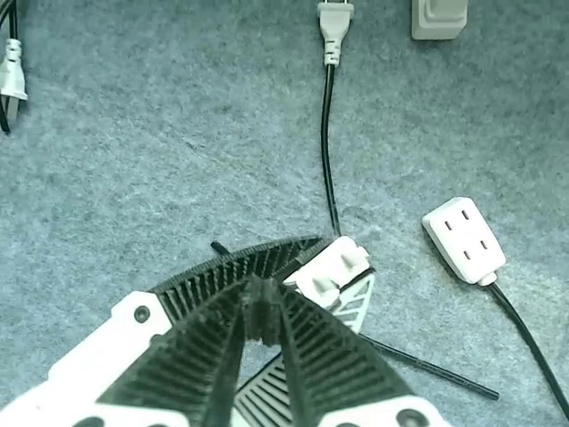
Measured end to end, the plug at (457, 227) is approximately 59 mm.
The range from the camera to the plug at (457, 227) is 245 mm.
